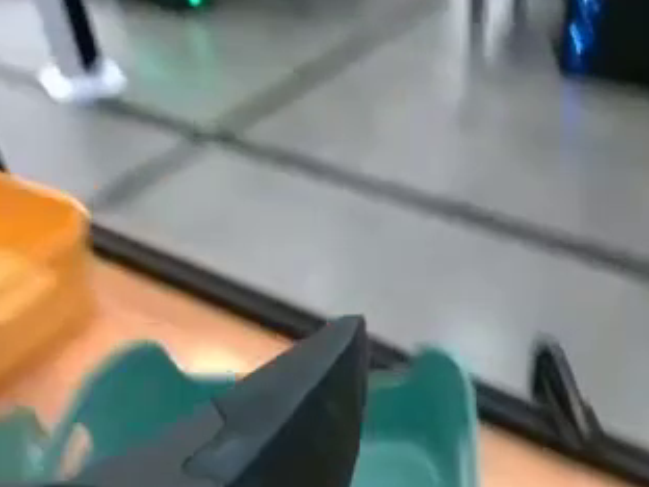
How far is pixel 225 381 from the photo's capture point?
42.3cm

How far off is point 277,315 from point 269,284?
54.25 inches

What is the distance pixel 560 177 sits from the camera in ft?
7.144

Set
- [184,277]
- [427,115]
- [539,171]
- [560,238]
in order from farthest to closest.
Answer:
1. [427,115]
2. [539,171]
3. [560,238]
4. [184,277]

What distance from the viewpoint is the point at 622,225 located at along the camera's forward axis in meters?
1.952

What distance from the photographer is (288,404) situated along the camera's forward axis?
2.96 inches

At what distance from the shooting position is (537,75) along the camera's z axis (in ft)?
9.140

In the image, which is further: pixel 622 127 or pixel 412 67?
pixel 412 67

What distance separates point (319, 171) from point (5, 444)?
1943mm

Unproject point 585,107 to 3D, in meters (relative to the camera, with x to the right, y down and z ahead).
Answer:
(1.044, -0.550, 2.550)

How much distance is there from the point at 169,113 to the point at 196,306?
2.275 metres

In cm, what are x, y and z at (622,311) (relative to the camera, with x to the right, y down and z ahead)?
(79.2, 18.2, 168.3)

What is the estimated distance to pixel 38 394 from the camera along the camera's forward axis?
49.2 cm

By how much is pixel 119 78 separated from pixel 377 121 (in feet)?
3.665

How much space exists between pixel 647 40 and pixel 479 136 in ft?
2.837

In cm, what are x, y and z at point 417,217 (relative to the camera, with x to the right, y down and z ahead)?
(29.0, -8.1, 206.9)

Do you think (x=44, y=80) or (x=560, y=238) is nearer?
(x=560, y=238)

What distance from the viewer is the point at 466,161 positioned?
2.299 metres

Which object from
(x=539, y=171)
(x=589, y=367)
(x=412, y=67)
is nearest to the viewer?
(x=589, y=367)

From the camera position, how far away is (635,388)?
4.874ft

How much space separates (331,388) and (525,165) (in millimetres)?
2292

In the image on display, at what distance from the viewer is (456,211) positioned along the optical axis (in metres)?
2.070

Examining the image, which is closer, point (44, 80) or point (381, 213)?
point (381, 213)
